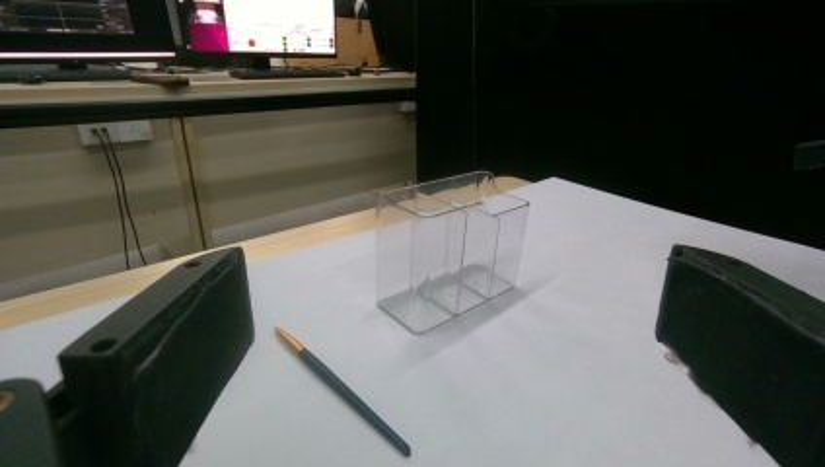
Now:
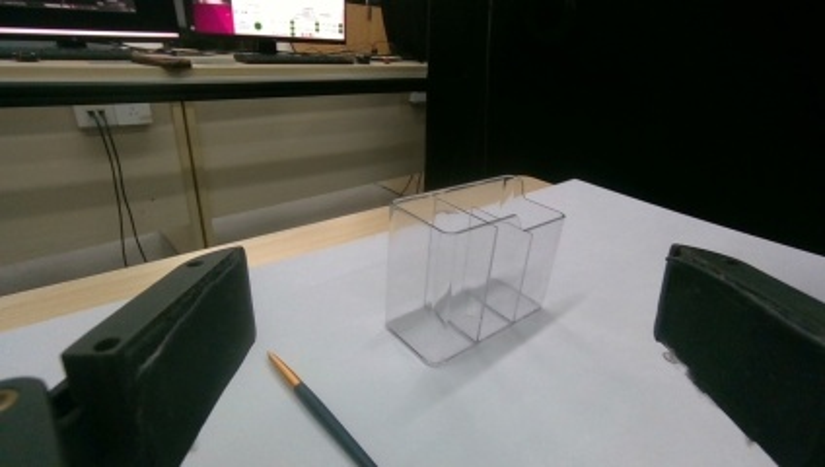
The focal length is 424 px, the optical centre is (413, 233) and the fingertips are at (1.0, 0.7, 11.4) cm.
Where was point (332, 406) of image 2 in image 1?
[331, 366]
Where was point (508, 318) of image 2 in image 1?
[484, 295]
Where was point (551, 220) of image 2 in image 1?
[517, 207]
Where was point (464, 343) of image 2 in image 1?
[444, 316]
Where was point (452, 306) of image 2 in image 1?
[434, 287]
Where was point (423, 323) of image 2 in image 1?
[408, 302]
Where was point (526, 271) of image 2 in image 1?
[497, 254]
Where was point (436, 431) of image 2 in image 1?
[420, 383]
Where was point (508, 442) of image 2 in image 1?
[482, 391]
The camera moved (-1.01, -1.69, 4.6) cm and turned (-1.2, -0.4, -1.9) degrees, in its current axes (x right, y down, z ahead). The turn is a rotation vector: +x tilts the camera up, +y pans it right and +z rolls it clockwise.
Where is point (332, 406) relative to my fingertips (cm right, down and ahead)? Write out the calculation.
Match in image 1: (331, 366)
Lens distortion: small
Corrected for the turn = (331, 366) rotated by (1.2, 0.4, 1.9) degrees = (330, 353)
Disparity in y = 353 - 406 = -53 px
Pixels from centre = 353 - 233 = 120 px
Depth = (focal length * move down - pixels from centre * move ahead) / disparity = (424 * (-1.69) - 120 * 4.6) / (-53) = (-716.56 - 552) / (-53) = -1268.56 / (-53) = 23.9 cm
Right of the camera = (x - centre x) * depth / focal length = (332 - 413) * 23.9 / 424 = -4.6 cm
Down from the camera = (y - centre y) * depth / focal length = (406 - 233) * 23.9 / 424 = 9.8 cm
Offset = (right, down, depth) - fingertips = (-4.6, 9.8, 23.9) - (1.0, 0.7, 11.4) = (-5.6, 9.1, 12.5) cm
Would closing now pinch that exact spot? no
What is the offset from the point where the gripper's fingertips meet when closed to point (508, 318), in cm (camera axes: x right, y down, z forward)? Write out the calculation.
Match in image 1: (484, 295)
Lens distortion: small
Corrected for the turn = (484, 295) rotated by (1.2, 0.4, 1.9) degrees = (485, 288)
Disparity in y = 288 - 318 = -30 px
Pixels from centre = 288 - 233 = 55 px
Depth = (focal length * move down - pixels from centre * move ahead) / disparity = (424 * (-1.69) - 55 * 4.6) / (-30) = (-716.56 - 253) / (-30) = -969.56 / (-30) = 32.3 cm
Right of the camera = (x - centre x) * depth / focal length = (508 - 413) * 32.3 / 424 = 7.2 cm
Down from the camera = (y - centre y) * depth / focal length = (318 - 233) * 32.3 / 424 = 6.5 cm
Offset = (right, down, depth) - fingertips = (7.2, 6.5, 32.3) - (1.0, 0.7, 11.4) = (6.2, 5.8, 20.9) cm
Would closing now pinch that exact spot? no
